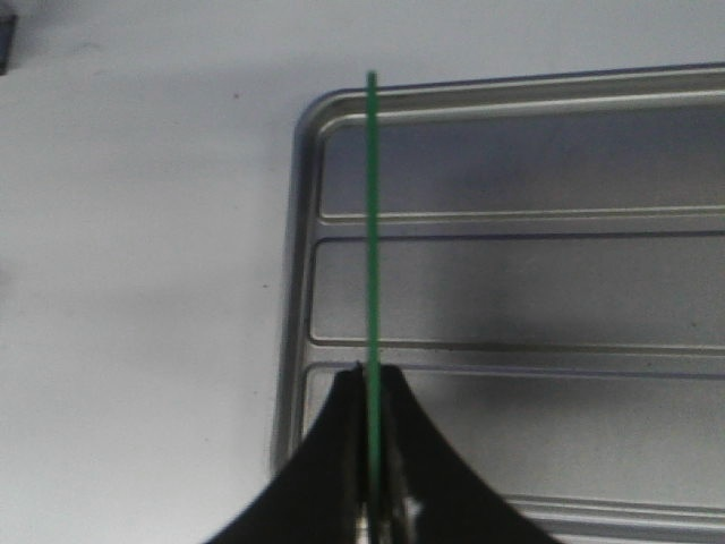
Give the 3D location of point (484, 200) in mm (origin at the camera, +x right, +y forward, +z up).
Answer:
(44, 196, 21)

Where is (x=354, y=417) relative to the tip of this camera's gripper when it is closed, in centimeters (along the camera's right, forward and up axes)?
(-0.4, -2.5, 0.6)

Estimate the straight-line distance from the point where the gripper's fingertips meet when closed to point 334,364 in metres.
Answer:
0.076

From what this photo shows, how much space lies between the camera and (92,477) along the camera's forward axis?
0.199 metres

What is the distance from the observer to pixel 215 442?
0.638 ft

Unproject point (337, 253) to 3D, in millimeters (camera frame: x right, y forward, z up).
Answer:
(-8, 202, 2)

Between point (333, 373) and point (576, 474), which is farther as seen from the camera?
point (333, 373)

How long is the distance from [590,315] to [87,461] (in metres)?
0.181

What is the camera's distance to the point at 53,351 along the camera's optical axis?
8.47 inches

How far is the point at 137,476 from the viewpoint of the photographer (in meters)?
0.196

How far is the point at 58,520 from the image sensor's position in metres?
0.197

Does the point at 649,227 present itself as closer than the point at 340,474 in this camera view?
No

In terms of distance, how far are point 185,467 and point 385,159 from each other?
130mm

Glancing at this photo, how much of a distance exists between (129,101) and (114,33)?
3.7cm

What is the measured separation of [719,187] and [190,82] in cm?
20.2

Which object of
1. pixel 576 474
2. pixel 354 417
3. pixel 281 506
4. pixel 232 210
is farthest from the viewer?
pixel 232 210

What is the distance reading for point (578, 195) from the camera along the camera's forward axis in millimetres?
191

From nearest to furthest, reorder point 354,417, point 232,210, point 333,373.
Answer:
1. point 354,417
2. point 333,373
3. point 232,210

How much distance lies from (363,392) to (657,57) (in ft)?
0.570

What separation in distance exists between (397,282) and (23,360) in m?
0.147

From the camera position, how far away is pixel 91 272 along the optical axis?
221mm

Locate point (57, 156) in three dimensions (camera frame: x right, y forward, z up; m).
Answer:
(-0.128, 0.239, 0.043)

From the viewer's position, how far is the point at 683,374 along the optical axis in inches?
6.69

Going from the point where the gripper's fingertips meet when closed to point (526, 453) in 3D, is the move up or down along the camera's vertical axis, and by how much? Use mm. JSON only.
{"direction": "down", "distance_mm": 28}

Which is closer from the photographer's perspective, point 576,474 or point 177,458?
point 576,474

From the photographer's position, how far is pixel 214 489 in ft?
0.624

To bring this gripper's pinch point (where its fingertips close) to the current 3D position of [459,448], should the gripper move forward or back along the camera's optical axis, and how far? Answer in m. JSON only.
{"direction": "forward", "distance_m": 0.060}
